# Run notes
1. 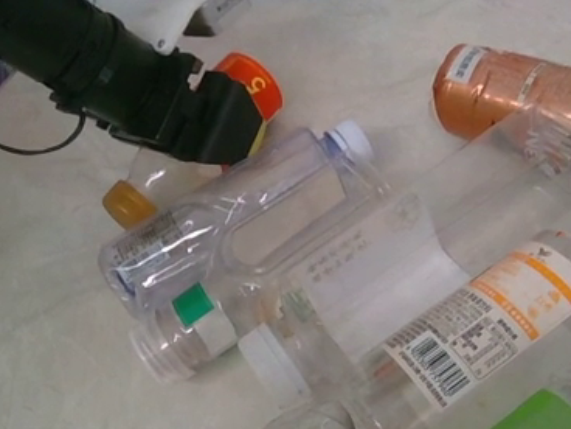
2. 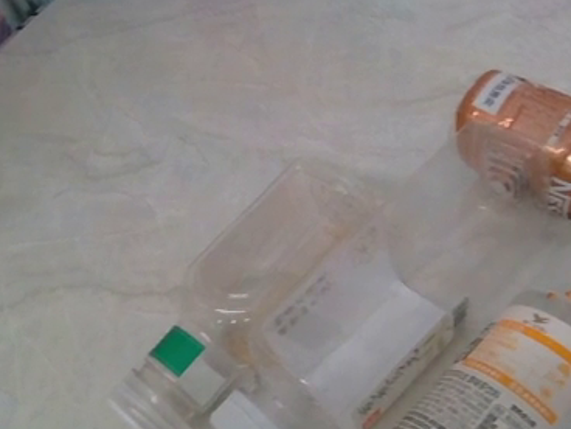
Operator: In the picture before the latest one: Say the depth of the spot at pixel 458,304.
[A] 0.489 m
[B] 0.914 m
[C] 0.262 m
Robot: C
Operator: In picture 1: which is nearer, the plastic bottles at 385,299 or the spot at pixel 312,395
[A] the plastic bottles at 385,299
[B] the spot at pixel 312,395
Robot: B
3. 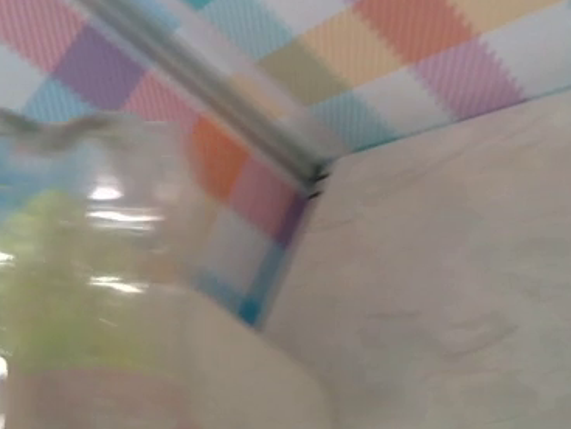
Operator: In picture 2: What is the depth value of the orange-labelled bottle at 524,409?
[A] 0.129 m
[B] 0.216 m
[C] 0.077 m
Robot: B
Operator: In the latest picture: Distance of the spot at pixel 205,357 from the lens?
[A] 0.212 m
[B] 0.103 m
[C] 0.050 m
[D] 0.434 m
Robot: D
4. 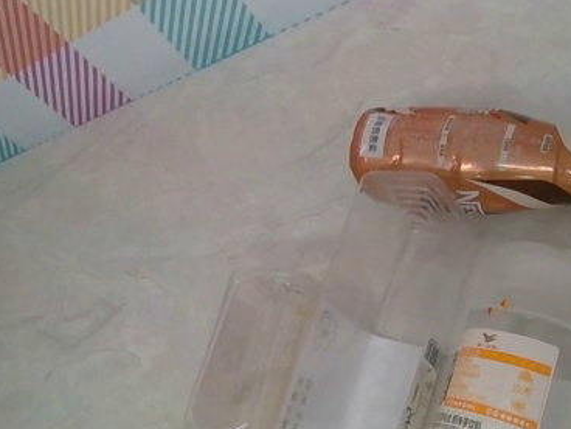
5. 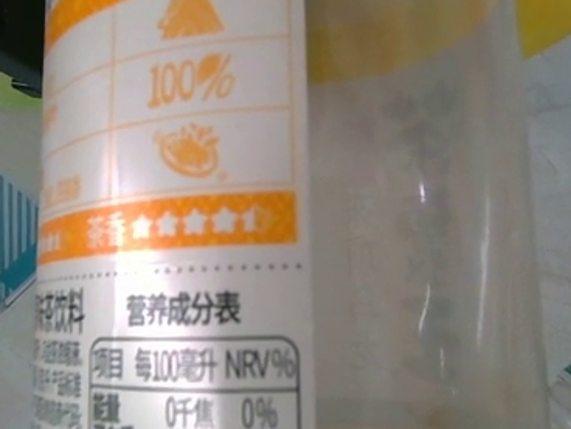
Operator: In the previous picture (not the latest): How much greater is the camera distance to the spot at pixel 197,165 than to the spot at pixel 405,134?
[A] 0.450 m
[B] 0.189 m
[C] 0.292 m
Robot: B
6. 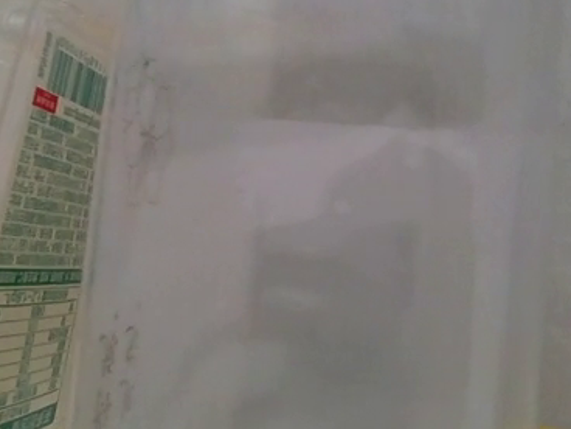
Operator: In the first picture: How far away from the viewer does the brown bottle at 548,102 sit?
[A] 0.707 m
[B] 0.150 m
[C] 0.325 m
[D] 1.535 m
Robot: C
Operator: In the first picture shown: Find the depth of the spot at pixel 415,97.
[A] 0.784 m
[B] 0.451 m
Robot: B
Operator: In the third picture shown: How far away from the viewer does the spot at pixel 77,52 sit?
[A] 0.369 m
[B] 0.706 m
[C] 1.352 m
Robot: B
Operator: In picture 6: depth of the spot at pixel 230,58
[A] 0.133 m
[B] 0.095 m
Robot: A
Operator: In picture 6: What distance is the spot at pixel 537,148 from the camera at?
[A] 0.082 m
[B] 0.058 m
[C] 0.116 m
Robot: C
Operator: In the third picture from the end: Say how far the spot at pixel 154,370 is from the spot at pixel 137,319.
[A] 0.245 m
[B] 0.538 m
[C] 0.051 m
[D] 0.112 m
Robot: C
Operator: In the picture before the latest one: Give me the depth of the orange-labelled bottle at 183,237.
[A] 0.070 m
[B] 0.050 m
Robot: B
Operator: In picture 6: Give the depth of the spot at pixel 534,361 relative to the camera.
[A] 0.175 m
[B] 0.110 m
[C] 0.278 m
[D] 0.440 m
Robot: B
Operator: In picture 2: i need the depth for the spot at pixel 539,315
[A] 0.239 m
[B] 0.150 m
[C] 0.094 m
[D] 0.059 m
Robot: A
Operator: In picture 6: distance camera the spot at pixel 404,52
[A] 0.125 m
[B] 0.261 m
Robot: A
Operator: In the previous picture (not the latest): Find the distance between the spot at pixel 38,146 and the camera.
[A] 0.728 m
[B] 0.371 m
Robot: B
